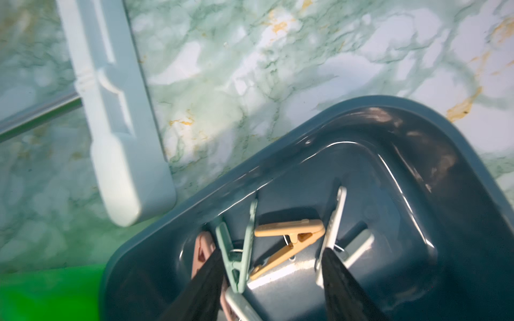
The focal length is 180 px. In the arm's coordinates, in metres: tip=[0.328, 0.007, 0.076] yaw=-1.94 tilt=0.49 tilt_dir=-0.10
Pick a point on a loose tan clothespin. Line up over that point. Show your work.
Loose tan clothespin: pixel (302, 239)
Going straight down, the gripper lands at: (277, 221)
Gap right in the picture: about 0.021 m
Gap up in the picture: about -0.012 m
Picture right, in the arm's axes = (cos(yaw), sin(yaw)) = (cos(-1.94), sin(-1.94)) = (-0.361, -0.933)
Picture up, in the arm's axes = (-sin(yaw), cos(yaw)) = (0.933, -0.361)
Move = gap right * picture right + gap up * picture up = 0.021 * (-0.361, -0.933) + (-0.012) * (0.933, -0.361) = (-0.019, -0.015) m
Target = tip + move = (0.328, 0.007) + (-0.019, -0.015) = (0.309, -0.008) m
Distance to move = sqrt((-0.019)^2 + (-0.015)^2) = 0.024 m
Lined up before the move (within 0.02 m)? 0.024 >= 0.02, so no
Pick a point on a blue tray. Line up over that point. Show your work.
Blue tray: pixel (417, 133)
Going straight down, the gripper lands at: (277, 221)
Gap right in the picture: about 0.084 m
Gap up in the picture: about 0.063 m
Picture right, in the arm's axes = (cos(yaw), sin(yaw)) = (cos(-1.94), sin(-1.94)) = (-0.361, -0.933)
Picture up, in the arm's axes = (-sin(yaw), cos(yaw)) = (0.933, -0.361)
Move = gap right * picture right + gap up * picture up = 0.084 * (-0.361, -0.933) + 0.063 * (0.933, -0.361) = (0.028, -0.101) m
Target = tip + move = (0.328, 0.007) + (0.028, -0.101) = (0.356, -0.094) m
Distance to move = sqrt(0.028^2 + (-0.101)^2) = 0.105 m
Lined up before the move (within 0.02 m)? 0.105 >= 0.02, so no
